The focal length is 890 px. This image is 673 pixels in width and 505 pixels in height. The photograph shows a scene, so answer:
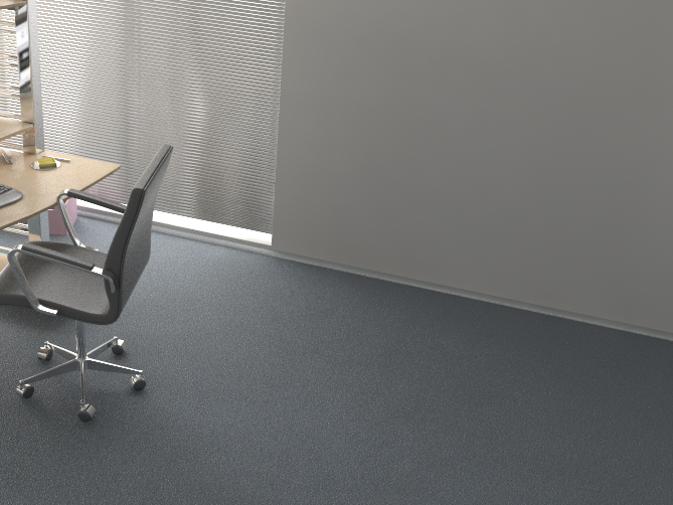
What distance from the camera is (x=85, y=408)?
3.67 metres

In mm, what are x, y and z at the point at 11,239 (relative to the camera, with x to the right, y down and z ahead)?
(-1842, -72, 5049)

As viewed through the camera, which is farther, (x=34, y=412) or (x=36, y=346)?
(x=36, y=346)

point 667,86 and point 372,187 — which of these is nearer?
point 667,86

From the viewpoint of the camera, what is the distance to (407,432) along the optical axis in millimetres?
3804

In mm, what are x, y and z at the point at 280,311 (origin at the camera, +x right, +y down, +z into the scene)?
(-289, 299, 4590)

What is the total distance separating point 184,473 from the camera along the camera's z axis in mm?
3469

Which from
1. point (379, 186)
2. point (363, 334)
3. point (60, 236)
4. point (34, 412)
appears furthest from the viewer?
point (60, 236)

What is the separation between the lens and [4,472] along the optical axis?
339cm

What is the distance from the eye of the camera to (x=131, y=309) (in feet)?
14.7

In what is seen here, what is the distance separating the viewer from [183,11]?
4.76 m

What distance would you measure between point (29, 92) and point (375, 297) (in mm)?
2035

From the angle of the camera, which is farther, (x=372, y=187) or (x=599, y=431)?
(x=372, y=187)

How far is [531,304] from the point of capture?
4814 mm

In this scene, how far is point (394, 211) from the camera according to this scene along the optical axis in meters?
4.82

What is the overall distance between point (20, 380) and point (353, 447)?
1416 mm

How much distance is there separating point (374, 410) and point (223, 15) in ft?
7.35

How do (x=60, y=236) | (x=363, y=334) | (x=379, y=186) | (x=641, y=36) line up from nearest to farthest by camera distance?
1. (x=641, y=36)
2. (x=363, y=334)
3. (x=379, y=186)
4. (x=60, y=236)

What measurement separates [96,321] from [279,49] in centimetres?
190

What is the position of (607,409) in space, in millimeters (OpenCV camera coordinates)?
(1215, 704, 4061)

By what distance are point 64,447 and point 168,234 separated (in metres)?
1.93

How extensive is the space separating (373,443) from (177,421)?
0.82 metres

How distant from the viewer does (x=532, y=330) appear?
4.63 m
